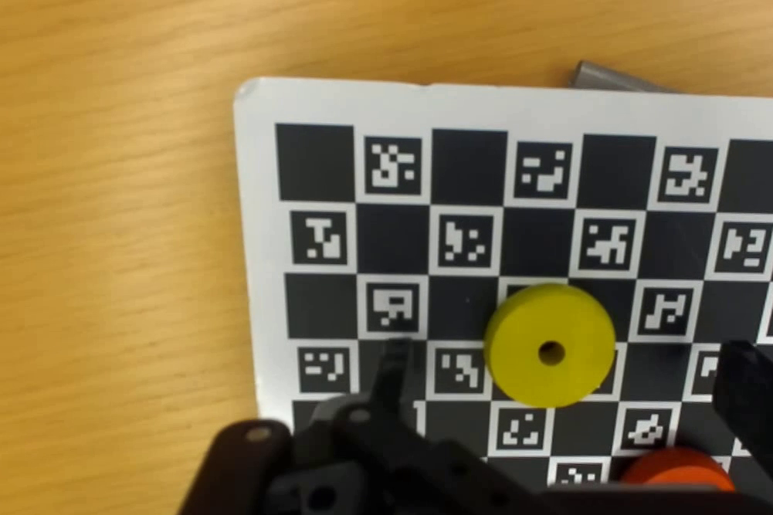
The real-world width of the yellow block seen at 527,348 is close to 1.4 inches.
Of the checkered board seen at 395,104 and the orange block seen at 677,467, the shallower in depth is the checkered board.
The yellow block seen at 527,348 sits 6.2 inches from the camera.
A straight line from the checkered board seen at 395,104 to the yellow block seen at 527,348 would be 2.9 inches long.
